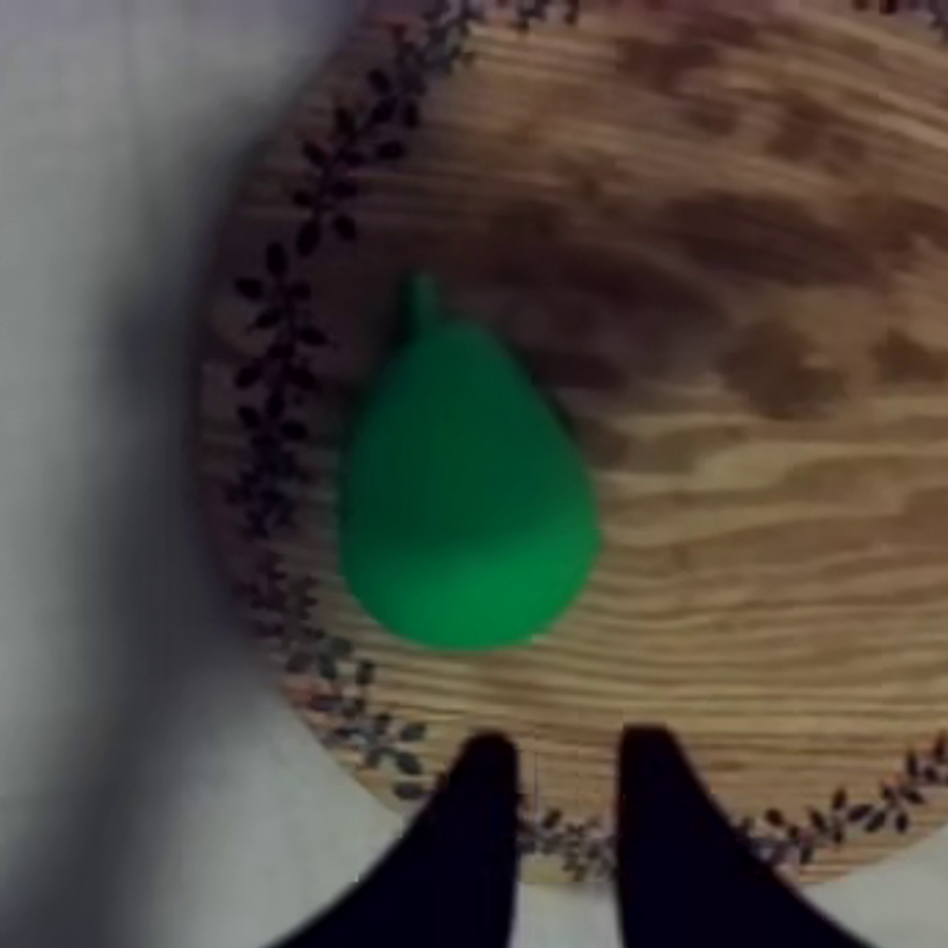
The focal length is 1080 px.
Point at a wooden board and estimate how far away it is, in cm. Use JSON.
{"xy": [866, 414], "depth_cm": 30.5}
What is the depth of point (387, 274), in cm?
26.3
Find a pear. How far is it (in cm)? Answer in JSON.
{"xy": [461, 497], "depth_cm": 23.7}
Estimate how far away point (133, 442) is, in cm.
26.3
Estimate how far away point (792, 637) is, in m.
0.318
